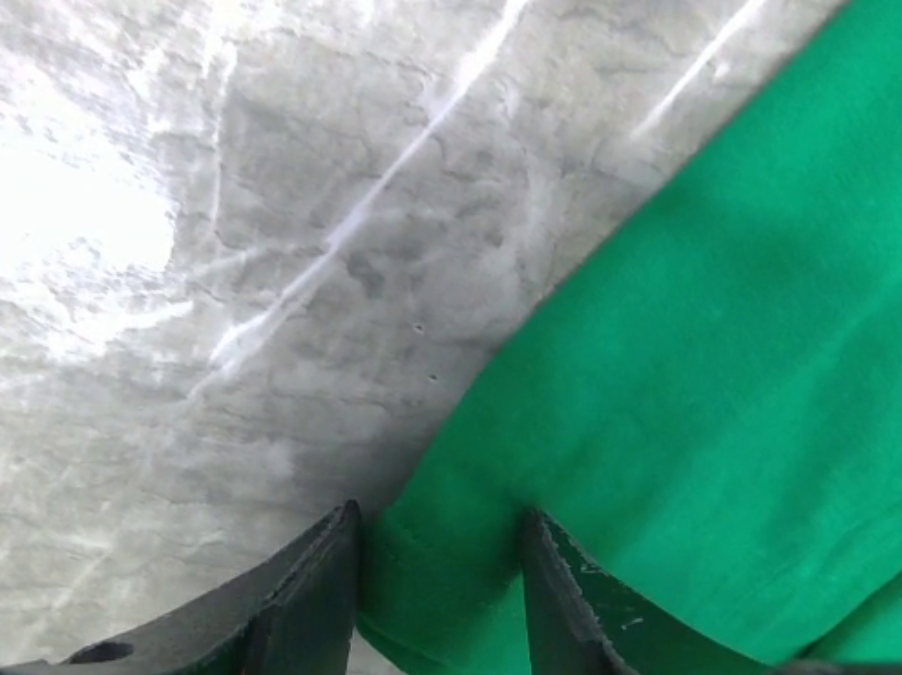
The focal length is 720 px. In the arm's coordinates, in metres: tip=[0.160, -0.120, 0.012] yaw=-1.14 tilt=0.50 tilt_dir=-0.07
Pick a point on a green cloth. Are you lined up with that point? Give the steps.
Green cloth: at (782, 402)
Going straight down, the gripper lands at: (439, 521)
Offset right in the image ≈ 0.074 m
Offset up in the image ≈ 0.023 m
Image right, in the arm's axes = (cos(yaw), sin(yaw)) = (cos(-1.14), sin(-1.14)) = (0.418, -0.909)
Image up, in the arm's axes = (-sin(yaw), cos(yaw)) = (0.909, 0.418)
Move = offset right * image right + offset up * image up = 0.074 * (0.418, -0.909) + 0.023 * (0.909, 0.418) = (0.052, -0.058) m
Goal = tip + move = (0.160, -0.120) + (0.052, -0.058) = (0.212, -0.178) m
Distance to move = sqrt(0.052^2 + (-0.058)^2) = 0.078 m
Lined up (within 0.02 m)? 0.078 >= 0.02, so no
